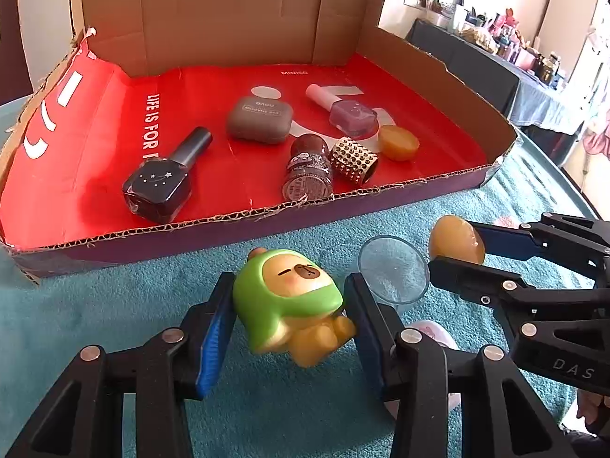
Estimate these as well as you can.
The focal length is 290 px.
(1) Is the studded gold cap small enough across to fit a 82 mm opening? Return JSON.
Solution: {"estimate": true}
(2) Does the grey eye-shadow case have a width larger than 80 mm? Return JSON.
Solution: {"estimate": false}
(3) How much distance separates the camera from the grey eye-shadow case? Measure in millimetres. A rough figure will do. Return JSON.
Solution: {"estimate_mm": 206}
